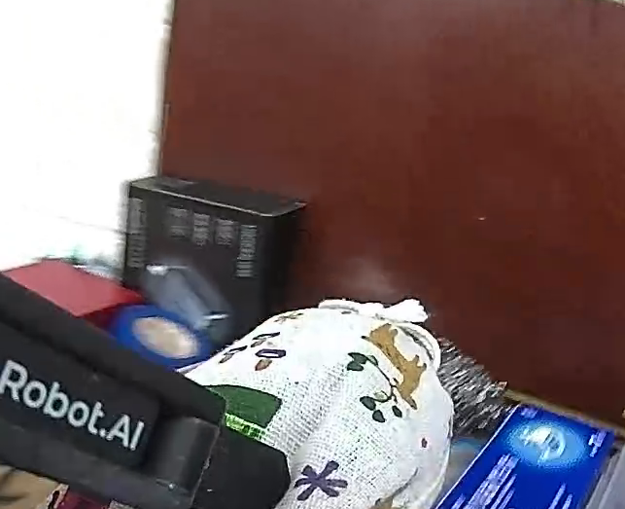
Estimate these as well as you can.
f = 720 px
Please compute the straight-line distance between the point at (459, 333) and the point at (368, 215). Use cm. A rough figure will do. 9 centimeters
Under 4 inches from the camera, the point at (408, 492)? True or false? false
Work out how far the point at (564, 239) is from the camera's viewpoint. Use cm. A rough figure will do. 39 centimeters
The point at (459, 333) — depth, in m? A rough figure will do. 0.43 meters
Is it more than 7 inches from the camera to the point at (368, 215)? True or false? true
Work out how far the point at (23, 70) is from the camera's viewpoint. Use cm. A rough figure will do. 52 centimeters
